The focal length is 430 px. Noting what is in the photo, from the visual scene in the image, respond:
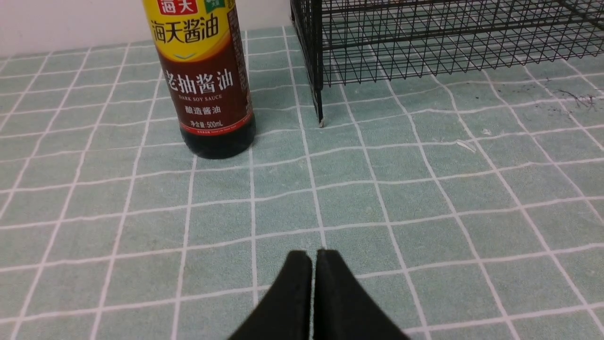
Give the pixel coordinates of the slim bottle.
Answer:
(208, 80)

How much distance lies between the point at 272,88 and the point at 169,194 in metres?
0.16

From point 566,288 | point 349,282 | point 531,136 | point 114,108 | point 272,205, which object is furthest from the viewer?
point 114,108

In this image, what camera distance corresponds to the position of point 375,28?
52.4 cm

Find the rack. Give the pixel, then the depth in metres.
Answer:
(425, 38), 0.498 metres

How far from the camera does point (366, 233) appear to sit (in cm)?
28.4

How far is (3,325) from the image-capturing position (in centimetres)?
24.4

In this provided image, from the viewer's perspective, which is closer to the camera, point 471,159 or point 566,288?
point 566,288

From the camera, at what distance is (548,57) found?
1.523 ft

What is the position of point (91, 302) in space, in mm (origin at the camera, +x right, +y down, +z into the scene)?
(-126, 75, 253)

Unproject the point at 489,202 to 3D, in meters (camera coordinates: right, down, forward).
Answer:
(0.131, 0.019, 0.303)

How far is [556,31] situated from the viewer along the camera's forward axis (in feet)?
1.63

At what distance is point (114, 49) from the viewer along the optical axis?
50.8 cm

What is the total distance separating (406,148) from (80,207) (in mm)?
255

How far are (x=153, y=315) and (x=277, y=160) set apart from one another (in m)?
0.15

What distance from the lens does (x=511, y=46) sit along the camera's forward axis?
1.598 feet

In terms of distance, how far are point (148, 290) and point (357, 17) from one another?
428mm

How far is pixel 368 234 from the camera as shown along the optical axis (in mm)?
283

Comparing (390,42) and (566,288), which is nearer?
(566,288)
